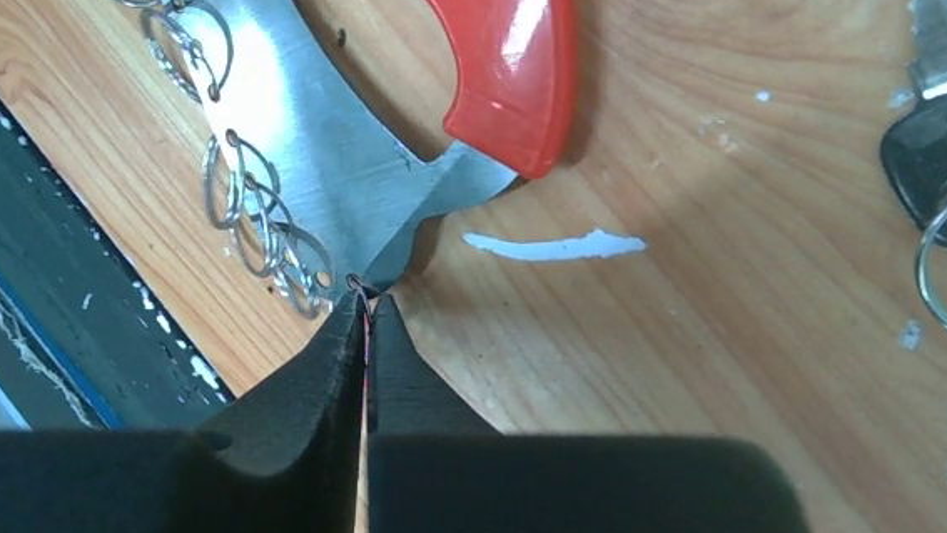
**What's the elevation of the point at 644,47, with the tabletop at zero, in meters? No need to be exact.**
0.00 meters.

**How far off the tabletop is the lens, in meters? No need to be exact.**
0.11 meters.

